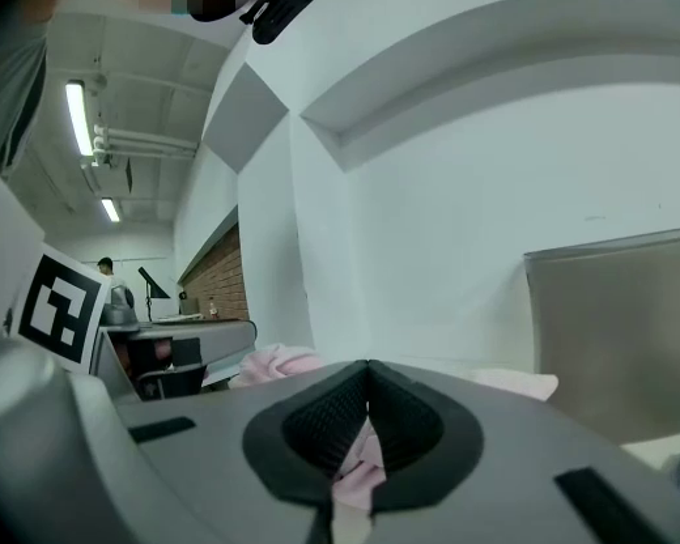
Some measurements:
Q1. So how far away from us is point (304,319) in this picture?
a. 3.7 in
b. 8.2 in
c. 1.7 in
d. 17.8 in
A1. d. 17.8 in

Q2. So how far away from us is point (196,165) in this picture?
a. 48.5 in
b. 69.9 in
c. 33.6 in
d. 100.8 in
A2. b. 69.9 in

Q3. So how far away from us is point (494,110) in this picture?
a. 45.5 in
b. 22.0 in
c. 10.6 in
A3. c. 10.6 in

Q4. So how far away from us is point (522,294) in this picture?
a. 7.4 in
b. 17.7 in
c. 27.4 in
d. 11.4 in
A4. d. 11.4 in

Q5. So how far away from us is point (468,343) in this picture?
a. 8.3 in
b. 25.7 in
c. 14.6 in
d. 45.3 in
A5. c. 14.6 in

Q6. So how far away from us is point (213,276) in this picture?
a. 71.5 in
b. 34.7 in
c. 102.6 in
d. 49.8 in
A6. a. 71.5 in

